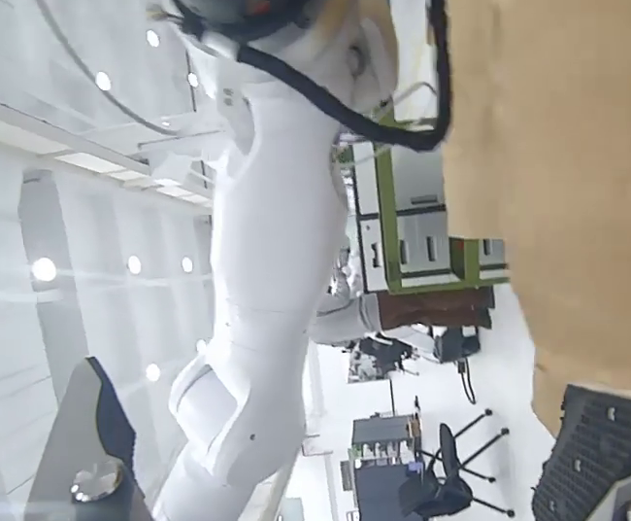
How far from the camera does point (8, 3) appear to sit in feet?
15.170

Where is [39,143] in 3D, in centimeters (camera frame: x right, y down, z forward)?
(-270.0, -113.6, 486.9)

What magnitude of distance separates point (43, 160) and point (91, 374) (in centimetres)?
585.0

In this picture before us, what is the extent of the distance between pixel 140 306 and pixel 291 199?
6.115 m

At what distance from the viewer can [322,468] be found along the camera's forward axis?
5.055 meters

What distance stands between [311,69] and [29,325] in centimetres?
536.2

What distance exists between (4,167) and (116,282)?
1603 mm

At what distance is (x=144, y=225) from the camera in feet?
20.583

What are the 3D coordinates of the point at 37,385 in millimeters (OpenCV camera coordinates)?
(-2790, 1235, 4643)

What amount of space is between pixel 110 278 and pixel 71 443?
236.53 inches

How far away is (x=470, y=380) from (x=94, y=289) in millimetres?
4224

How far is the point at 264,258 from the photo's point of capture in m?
0.274

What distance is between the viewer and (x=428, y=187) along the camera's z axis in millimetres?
1975

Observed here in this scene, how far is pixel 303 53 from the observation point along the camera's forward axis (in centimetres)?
19.4

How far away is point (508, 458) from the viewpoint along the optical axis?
2680 millimetres

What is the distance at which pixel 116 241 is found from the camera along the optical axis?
5.807 metres

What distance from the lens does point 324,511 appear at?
4954 mm

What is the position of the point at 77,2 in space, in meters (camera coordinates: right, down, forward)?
(-2.480, -2.677, 5.296)
